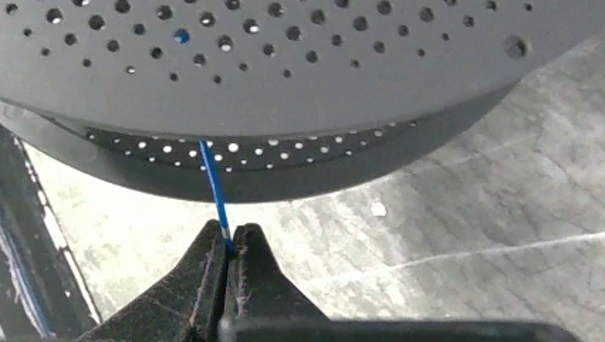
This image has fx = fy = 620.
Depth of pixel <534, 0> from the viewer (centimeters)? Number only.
9.5
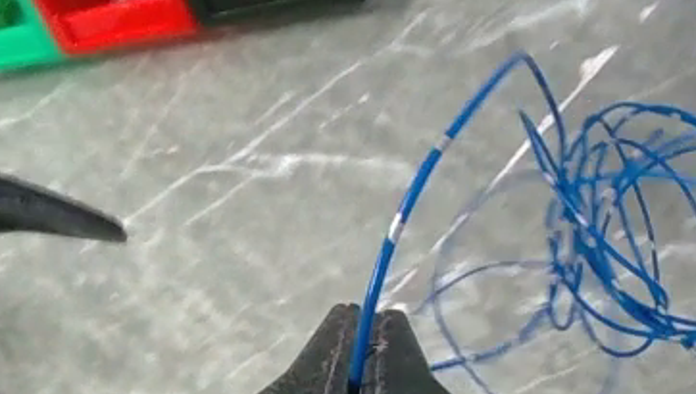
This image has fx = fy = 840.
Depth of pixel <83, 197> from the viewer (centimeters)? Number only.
59.5
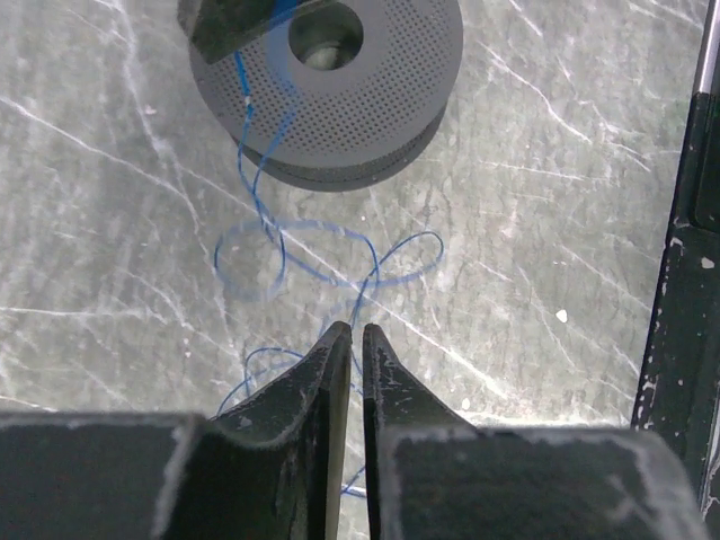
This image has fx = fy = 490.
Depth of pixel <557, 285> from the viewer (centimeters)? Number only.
39.6
